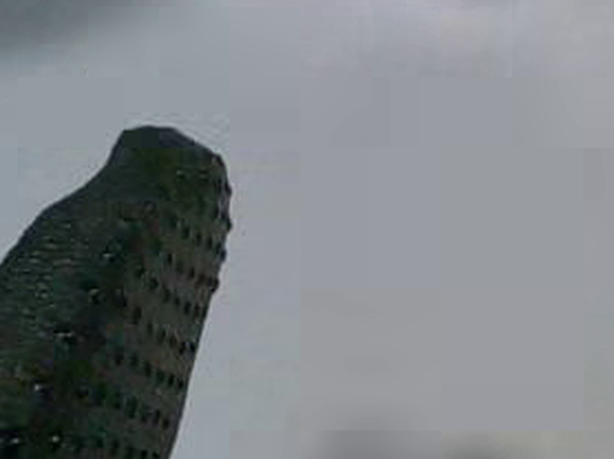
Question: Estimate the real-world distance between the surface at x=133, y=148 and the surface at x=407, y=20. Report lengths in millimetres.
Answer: about 204 mm

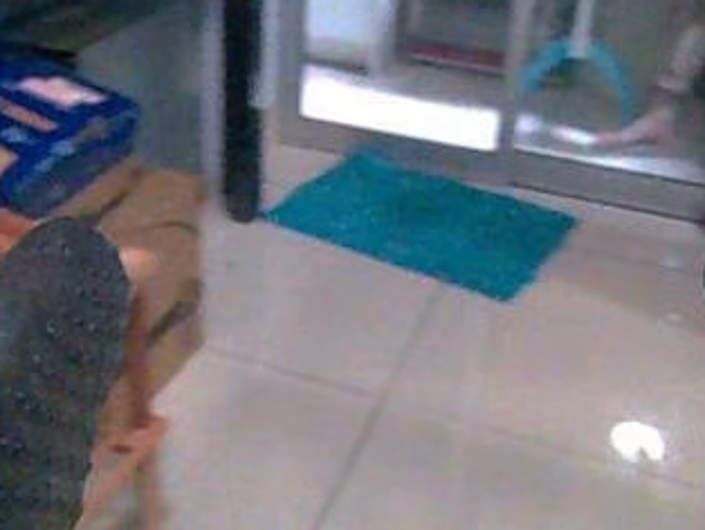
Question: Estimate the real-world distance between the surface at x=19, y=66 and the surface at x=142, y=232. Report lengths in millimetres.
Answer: about 228 mm

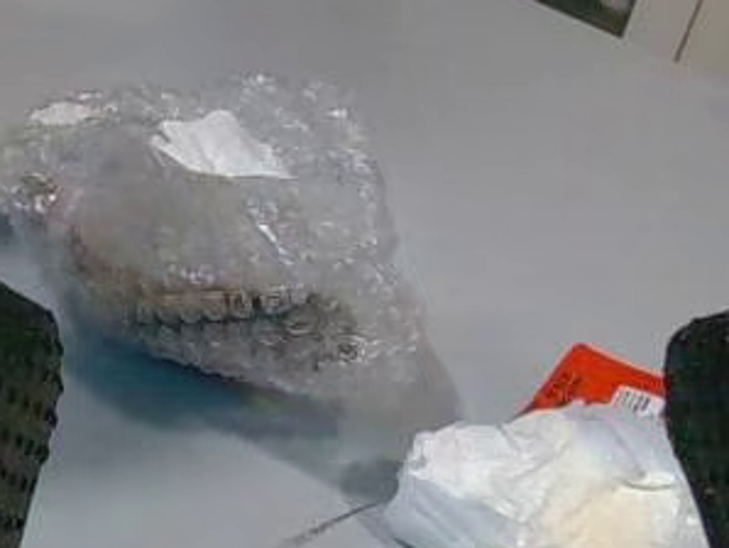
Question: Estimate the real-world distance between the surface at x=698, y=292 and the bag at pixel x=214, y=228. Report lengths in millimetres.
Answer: about 188 mm

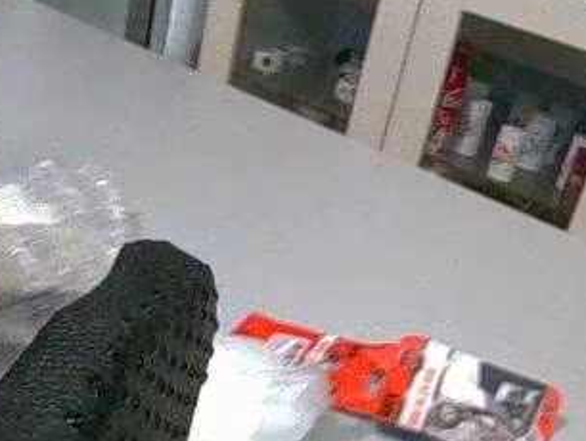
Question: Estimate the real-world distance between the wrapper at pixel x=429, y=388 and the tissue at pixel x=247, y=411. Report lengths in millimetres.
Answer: about 105 mm

